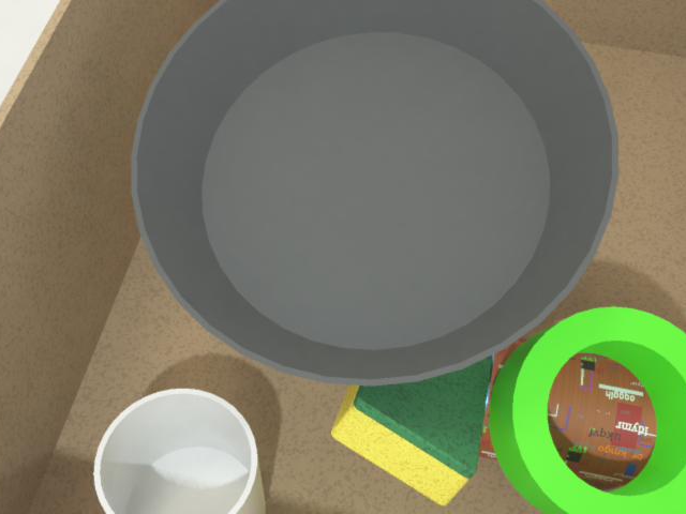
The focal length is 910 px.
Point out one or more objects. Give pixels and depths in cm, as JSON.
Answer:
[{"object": "pan", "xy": [374, 180], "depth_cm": 48.9}, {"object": "sponge", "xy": [419, 428], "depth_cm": 43.3}]

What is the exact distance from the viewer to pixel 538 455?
0.446 metres

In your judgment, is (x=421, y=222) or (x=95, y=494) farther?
(x=95, y=494)

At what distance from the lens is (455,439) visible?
442 millimetres

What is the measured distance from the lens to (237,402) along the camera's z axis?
0.585m

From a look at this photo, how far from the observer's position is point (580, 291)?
636 mm

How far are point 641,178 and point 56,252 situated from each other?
16.94 inches

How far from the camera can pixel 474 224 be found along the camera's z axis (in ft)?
1.562

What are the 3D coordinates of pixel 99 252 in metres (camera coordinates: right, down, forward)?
(-0.156, -0.003, 0.580)

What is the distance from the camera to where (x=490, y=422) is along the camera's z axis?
0.493 m

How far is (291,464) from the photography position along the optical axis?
0.563m

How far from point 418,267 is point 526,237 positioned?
58mm

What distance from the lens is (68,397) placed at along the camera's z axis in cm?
57.2

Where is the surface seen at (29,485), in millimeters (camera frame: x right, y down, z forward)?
(-185, 135, 536)

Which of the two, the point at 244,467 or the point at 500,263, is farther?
the point at 244,467

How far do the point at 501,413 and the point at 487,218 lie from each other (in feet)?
0.331

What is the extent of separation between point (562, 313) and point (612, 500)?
0.199 metres

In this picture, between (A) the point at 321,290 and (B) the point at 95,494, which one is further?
(B) the point at 95,494
